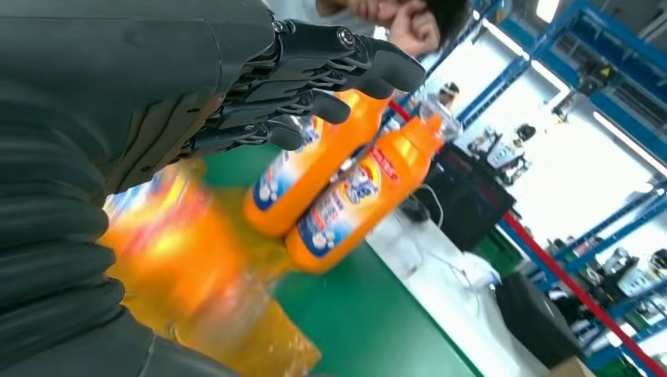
> From the camera's point of view, is point (259,224) more than 40 centimetres away? Yes or no?
yes
